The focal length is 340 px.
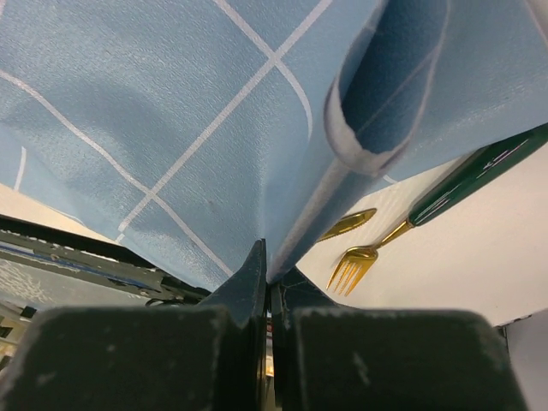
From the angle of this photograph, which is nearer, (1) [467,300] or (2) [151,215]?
(2) [151,215]

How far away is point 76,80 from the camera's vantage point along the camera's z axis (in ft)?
0.563

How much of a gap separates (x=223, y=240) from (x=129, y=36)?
0.477 feet

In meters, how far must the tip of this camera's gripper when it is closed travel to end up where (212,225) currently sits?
0.100

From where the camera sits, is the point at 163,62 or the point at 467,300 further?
the point at 467,300

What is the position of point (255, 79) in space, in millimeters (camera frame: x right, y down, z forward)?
(-8, -56, 145)

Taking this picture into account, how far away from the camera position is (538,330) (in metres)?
0.350

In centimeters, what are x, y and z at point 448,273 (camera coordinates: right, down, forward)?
(12.9, 5.0, 24.6)

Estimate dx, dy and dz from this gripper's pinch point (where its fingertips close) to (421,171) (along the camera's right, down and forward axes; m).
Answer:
(0.074, -0.034, 0.013)

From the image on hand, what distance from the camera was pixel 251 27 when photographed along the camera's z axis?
0.127 metres

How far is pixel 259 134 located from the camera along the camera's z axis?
0.555ft

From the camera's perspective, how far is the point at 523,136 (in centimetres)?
13.2

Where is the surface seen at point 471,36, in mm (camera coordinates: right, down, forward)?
(65, -56, 109)

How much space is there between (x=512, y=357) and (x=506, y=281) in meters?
0.211

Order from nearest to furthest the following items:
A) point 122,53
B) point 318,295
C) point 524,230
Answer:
point 318,295 → point 122,53 → point 524,230

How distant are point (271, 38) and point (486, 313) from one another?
0.951 ft

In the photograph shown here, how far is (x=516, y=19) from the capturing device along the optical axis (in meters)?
0.103

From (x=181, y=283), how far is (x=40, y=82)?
0.898 ft

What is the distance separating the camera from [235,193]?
0.210 metres

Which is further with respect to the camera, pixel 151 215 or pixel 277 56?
pixel 151 215

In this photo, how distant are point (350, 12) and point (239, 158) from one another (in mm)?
96

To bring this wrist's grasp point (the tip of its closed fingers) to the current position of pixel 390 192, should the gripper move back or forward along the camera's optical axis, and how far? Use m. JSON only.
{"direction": "forward", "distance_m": 0.037}

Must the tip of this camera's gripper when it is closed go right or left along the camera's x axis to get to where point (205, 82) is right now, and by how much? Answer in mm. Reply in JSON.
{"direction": "left", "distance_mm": 30}

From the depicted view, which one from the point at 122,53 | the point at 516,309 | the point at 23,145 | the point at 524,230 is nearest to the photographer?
the point at 122,53

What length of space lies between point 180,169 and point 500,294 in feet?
0.834

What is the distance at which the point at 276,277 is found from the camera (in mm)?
99

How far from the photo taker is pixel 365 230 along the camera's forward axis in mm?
224
